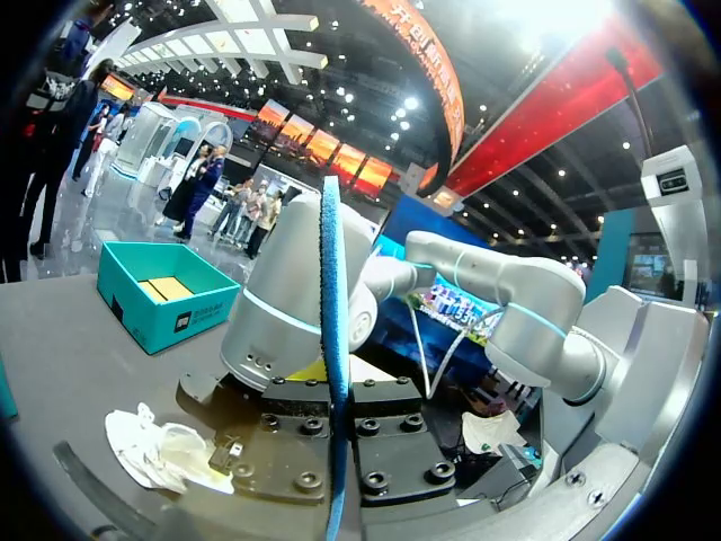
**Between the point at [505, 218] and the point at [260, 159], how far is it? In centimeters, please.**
679.1 centimeters

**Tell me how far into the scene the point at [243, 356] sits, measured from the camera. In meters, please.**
0.186 meters

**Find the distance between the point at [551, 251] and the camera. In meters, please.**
4.763 meters

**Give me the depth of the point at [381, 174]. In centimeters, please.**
579.0 centimeters

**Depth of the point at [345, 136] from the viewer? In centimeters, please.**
561.8 centimeters

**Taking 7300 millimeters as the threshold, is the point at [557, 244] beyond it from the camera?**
nope

